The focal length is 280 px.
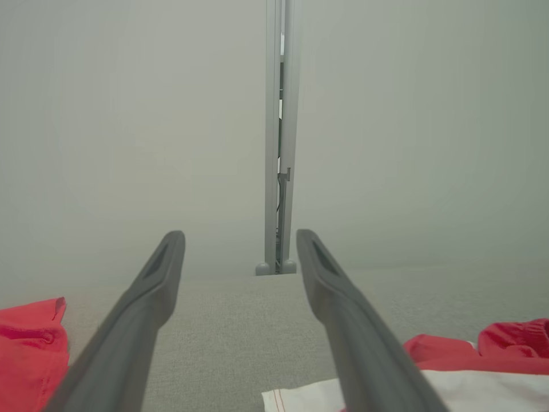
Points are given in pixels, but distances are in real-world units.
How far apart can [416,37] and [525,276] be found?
522mm

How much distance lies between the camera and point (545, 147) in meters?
0.784

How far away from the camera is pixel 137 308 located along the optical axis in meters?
0.069

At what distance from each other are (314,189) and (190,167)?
0.311m

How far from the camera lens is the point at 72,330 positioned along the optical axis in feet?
1.088

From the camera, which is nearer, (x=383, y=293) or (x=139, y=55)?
(x=383, y=293)

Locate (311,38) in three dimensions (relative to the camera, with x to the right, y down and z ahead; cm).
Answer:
(8.0, -36.2, 61.1)

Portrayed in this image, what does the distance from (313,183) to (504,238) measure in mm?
597

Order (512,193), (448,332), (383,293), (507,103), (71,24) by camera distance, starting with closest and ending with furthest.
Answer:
(448,332) → (383,293) → (71,24) → (507,103) → (512,193)

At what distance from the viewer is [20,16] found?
0.477m

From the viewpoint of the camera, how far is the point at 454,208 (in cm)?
80.9

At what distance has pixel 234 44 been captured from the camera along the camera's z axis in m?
0.579

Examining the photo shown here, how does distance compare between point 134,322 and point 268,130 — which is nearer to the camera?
point 134,322

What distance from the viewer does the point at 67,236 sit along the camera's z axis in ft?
2.102

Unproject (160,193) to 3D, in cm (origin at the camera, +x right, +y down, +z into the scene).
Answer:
(-27.2, -3.1, 65.1)

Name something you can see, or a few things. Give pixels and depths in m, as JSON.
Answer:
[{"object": "shorts", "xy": [479, 357], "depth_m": 0.250}]

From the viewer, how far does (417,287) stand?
1.507 ft

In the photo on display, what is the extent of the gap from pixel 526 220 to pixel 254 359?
0.925 m
